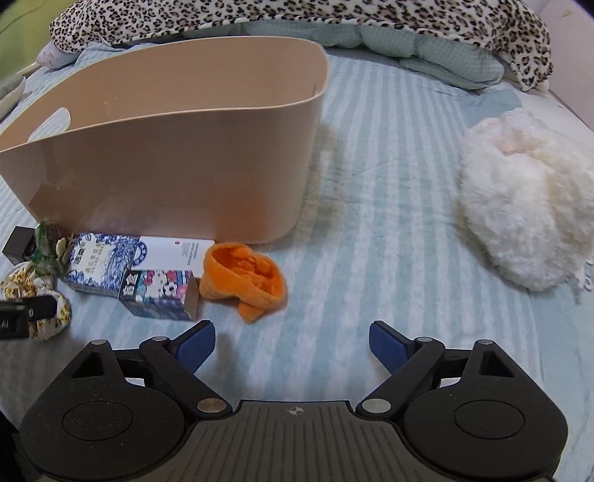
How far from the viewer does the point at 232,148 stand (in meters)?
0.13

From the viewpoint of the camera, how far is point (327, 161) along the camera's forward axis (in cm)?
27.6

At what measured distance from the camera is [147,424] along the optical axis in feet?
0.14

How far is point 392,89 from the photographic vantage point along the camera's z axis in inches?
16.96

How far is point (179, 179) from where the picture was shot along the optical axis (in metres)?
0.14

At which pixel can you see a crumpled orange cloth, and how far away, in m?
[244,276], 0.166 m

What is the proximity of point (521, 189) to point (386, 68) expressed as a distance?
475mm

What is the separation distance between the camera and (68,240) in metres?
0.17

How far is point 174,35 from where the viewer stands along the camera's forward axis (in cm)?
55.4

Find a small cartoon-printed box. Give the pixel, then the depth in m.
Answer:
(159, 292), 0.152 m

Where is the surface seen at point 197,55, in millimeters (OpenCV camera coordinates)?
(-109, -208, 245)

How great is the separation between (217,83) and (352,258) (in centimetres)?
24.2

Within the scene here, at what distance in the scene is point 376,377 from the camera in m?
0.16

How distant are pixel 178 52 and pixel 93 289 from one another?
0.26 metres

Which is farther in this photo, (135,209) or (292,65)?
(292,65)

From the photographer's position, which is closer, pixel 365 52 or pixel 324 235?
pixel 324 235

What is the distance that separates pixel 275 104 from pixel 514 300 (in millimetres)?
321

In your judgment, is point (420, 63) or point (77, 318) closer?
point (77, 318)

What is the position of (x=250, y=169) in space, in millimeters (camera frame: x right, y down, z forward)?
(-24, -37, 141)
